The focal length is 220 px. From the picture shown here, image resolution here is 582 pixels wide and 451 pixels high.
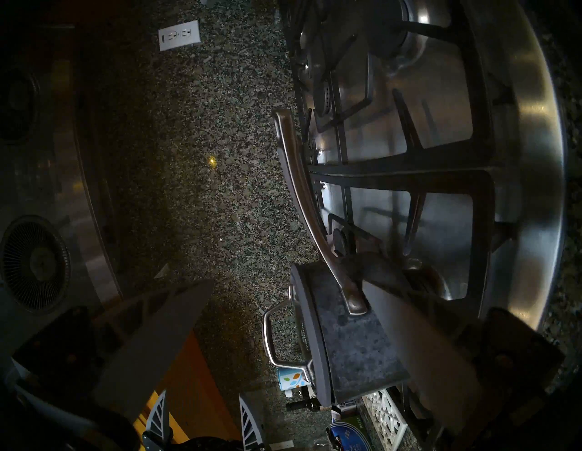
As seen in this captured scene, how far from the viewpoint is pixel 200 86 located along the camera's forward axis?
0.534 metres

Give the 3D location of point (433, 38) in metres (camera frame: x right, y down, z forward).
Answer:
(0.096, -0.121, 0.115)

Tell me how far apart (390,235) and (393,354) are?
0.384ft

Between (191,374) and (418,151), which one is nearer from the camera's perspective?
(418,151)

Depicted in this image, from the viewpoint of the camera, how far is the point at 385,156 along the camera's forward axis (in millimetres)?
210

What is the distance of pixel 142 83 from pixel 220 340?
0.801m

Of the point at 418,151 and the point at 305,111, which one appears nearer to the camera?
the point at 418,151

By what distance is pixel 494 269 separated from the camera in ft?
0.370

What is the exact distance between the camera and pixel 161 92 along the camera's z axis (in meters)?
0.524

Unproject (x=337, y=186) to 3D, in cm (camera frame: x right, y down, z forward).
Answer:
(8.4, -6.3, 37.1)

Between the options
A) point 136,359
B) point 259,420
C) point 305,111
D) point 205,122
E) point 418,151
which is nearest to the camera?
point 136,359

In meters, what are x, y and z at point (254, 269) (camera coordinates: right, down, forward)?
(-0.099, 0.139, 0.661)

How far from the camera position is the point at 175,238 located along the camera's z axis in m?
0.611

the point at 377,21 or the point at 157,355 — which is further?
the point at 377,21

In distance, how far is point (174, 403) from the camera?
1.462 feet

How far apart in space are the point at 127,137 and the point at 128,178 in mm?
111

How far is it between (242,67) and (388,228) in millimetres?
562

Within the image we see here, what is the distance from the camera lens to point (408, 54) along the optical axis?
145 millimetres

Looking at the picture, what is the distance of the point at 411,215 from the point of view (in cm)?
18.7

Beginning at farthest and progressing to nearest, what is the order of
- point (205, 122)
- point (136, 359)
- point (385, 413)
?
point (205, 122) > point (385, 413) > point (136, 359)

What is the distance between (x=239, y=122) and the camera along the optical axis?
1.861 feet

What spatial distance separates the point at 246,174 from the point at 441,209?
517mm

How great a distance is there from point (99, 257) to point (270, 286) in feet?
1.623
